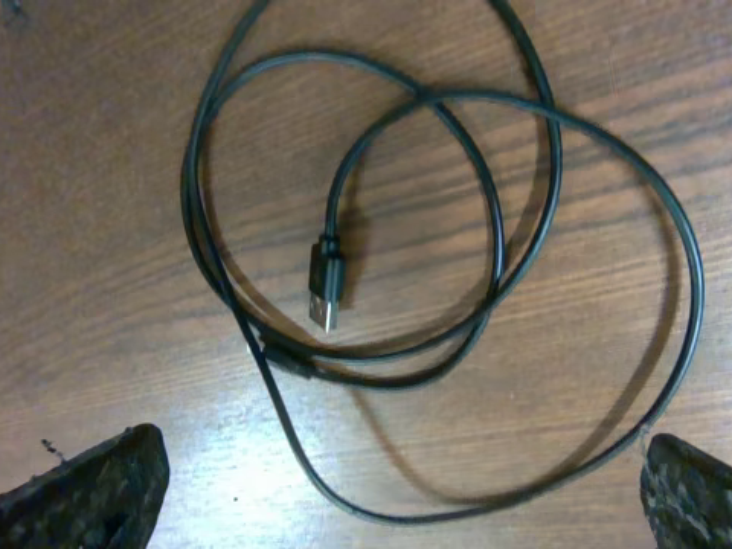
gripper translation to the small plug at (327, 272):
29 mm to the left, 1 mm up and 83 mm forward.
